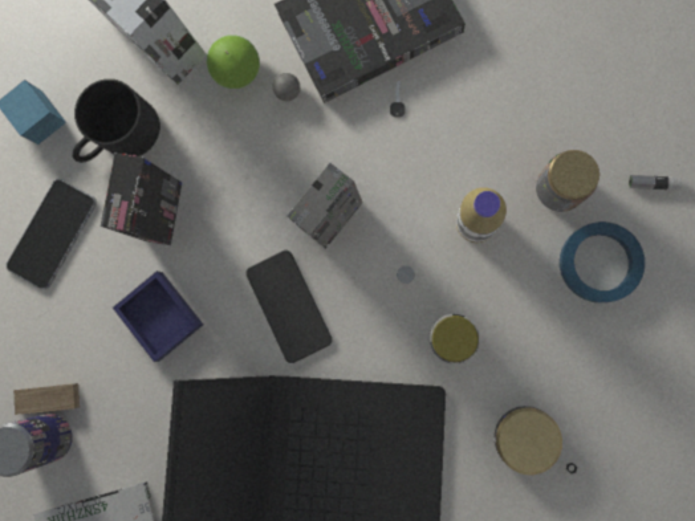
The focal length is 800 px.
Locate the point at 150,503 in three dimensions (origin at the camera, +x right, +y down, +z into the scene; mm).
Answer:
(-267, 329, 1095)

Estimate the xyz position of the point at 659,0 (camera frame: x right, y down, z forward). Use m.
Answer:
(0.438, -0.364, 1.104)

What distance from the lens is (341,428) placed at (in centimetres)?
107.7

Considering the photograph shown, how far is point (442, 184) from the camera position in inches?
43.60

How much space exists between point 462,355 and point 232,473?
0.32 metres

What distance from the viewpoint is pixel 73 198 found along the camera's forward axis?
1.14 metres

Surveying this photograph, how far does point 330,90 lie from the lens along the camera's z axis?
43.24 inches

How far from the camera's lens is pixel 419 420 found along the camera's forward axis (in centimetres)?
107.0

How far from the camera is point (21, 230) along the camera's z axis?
1.15 metres

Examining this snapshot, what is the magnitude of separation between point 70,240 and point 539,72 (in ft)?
2.31

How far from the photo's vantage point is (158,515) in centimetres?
110.0

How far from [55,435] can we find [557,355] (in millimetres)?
676

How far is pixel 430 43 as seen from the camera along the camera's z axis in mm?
1100

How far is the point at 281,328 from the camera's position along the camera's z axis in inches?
43.32

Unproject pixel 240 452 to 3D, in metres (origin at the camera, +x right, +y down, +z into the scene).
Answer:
(-0.134, 0.242, 1.016)
